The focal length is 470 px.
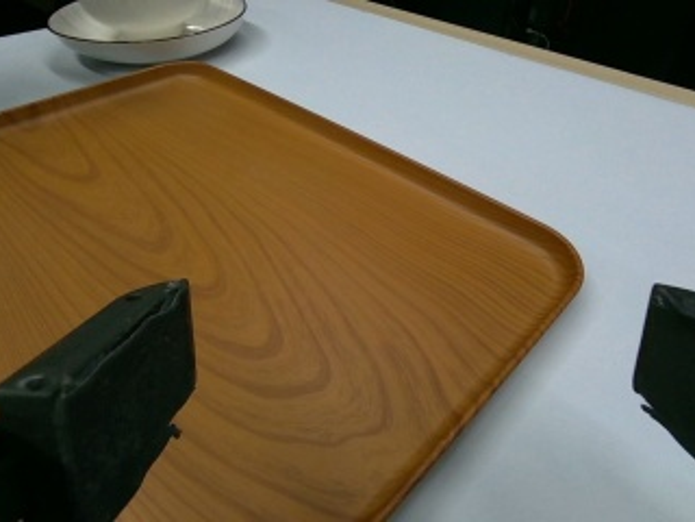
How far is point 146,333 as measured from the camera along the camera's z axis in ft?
0.240

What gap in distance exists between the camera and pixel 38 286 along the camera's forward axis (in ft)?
0.772

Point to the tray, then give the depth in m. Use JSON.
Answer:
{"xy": [179, 218], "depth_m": 0.270}

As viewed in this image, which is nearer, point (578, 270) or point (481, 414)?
point (481, 414)

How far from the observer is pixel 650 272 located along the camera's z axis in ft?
0.768

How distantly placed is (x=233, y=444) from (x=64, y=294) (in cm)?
12.1

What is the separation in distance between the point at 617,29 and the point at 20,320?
1612 mm

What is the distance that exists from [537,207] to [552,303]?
8.0 cm

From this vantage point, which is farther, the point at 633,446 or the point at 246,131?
the point at 246,131

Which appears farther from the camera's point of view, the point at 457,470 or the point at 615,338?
the point at 615,338

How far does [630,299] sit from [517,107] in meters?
0.199

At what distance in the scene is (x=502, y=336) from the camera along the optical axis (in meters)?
0.205

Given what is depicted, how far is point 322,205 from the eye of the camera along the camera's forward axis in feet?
0.907

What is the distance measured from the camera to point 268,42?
481mm

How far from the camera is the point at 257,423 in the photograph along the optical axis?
180 mm

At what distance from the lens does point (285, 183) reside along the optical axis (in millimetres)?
293

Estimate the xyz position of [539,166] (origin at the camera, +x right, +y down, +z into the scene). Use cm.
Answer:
(12.8, -6.3, 30.7)

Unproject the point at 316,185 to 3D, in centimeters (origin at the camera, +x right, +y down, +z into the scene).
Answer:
(-1.9, -4.6, 29.0)
